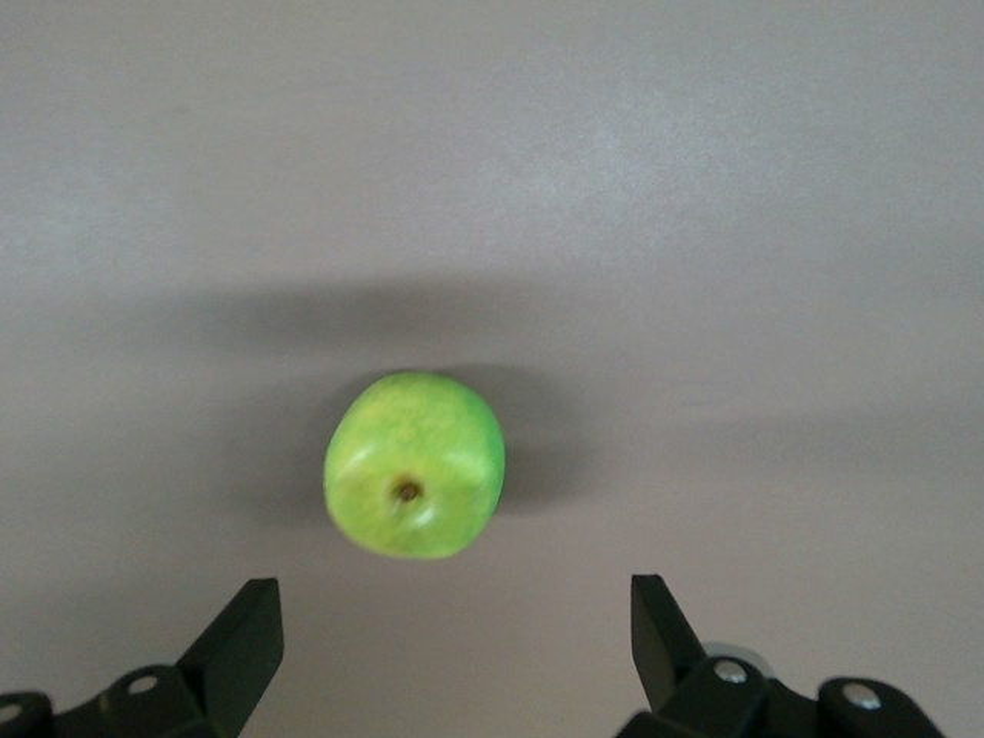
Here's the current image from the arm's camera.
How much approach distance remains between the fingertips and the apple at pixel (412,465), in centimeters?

8.2 centimetres

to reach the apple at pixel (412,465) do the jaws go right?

No

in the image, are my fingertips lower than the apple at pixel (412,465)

Yes

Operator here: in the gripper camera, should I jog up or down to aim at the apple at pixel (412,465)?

Up

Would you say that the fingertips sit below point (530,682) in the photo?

No

